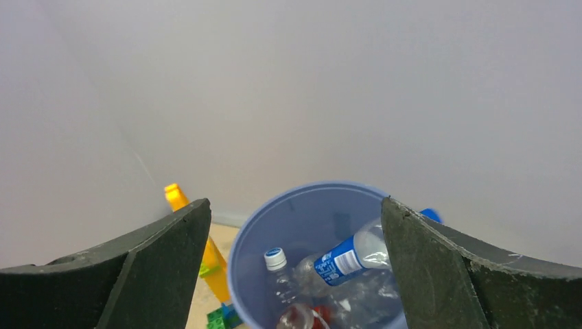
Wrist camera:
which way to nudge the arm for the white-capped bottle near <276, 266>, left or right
left

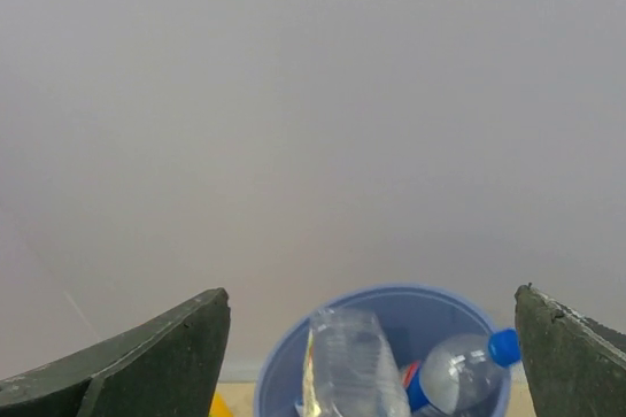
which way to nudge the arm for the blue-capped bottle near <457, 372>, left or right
right

